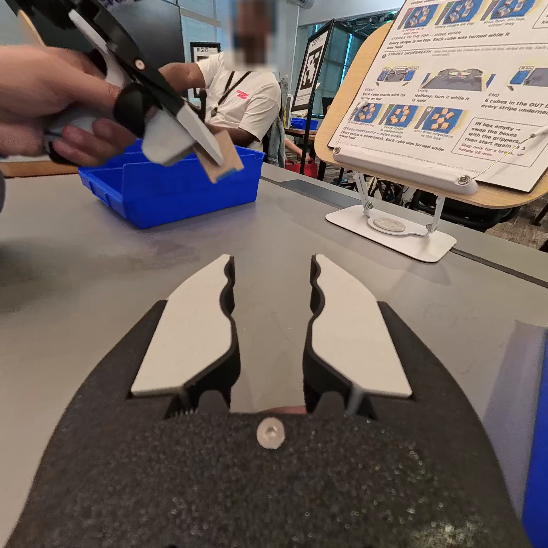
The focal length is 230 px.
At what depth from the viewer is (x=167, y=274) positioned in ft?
0.947

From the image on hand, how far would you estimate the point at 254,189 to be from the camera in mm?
515

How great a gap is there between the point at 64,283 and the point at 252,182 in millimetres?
370

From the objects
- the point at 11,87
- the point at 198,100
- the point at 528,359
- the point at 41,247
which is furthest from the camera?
the point at 198,100

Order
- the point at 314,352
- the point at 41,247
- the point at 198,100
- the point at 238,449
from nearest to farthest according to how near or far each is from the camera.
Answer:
the point at 238,449, the point at 314,352, the point at 41,247, the point at 198,100

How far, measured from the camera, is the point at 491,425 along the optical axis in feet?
0.581

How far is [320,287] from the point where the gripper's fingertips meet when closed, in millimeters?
52

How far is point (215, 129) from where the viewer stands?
1085mm

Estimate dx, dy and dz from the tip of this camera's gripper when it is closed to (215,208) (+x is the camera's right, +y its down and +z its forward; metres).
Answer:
(-0.118, -0.123, 0.323)

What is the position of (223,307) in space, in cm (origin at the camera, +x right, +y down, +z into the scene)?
(-2.0, 1.3, 8.9)

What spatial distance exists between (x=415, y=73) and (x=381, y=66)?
63mm

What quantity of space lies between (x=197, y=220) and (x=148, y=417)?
1.346 ft

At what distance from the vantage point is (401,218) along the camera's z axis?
54.4 centimetres

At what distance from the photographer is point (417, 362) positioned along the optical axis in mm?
69

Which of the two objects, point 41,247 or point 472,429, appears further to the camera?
point 41,247

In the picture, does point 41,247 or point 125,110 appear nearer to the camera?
point 125,110

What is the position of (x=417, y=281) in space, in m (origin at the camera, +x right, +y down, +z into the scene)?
(0.206, 0.010, 0.331)

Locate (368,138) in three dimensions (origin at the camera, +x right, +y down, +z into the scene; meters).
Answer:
(0.153, -0.220, 0.374)

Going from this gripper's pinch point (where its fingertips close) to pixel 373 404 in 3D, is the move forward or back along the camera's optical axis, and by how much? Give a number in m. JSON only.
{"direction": "back", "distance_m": 0.085}

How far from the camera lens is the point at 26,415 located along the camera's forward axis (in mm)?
154

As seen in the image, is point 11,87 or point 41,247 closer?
point 11,87

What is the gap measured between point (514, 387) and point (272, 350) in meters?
0.219

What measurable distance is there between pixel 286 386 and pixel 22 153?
0.297 m

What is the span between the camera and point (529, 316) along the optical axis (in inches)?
11.37

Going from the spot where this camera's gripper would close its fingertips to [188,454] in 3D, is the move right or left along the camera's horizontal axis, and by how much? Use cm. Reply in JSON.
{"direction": "left", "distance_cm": 1.6}

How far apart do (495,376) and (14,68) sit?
45.4 centimetres

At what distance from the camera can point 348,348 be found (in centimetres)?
7.3
